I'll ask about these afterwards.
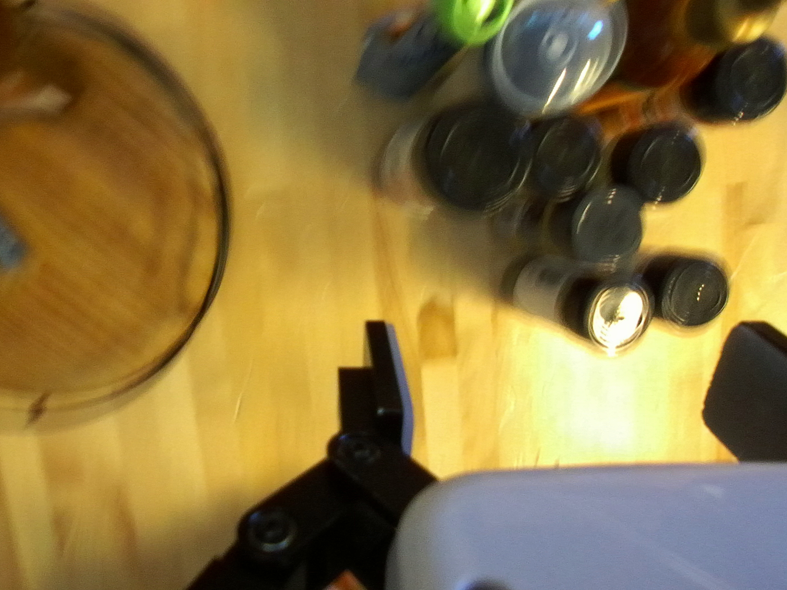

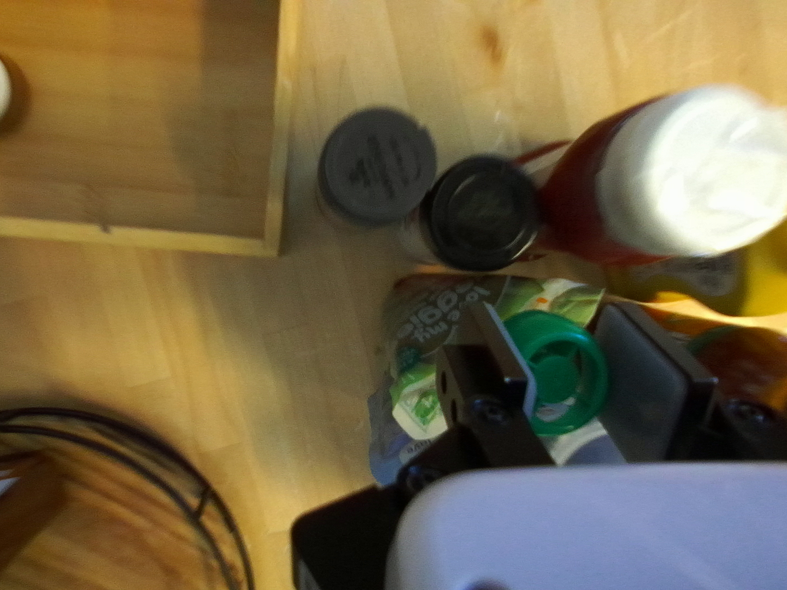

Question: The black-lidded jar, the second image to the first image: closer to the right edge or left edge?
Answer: Right edge.

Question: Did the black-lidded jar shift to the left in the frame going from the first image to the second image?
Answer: Yes.

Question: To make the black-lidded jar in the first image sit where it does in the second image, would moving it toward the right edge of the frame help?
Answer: No.

